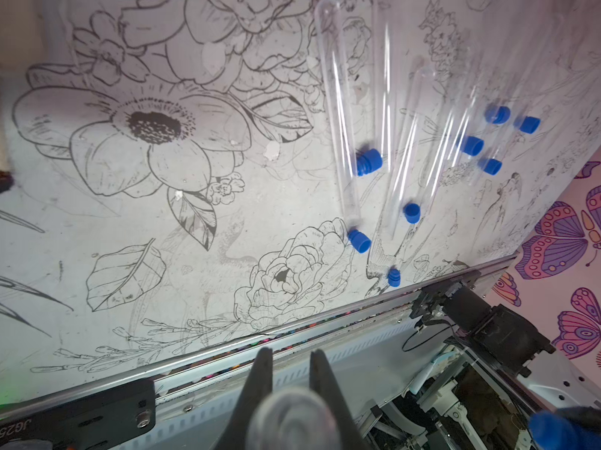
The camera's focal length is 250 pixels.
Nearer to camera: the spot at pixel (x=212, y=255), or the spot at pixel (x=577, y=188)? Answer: the spot at pixel (x=212, y=255)
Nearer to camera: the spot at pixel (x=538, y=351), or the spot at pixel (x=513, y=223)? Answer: the spot at pixel (x=538, y=351)
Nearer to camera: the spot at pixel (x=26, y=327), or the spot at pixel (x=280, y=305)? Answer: the spot at pixel (x=26, y=327)
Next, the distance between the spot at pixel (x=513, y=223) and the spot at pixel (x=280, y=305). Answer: 0.512 meters
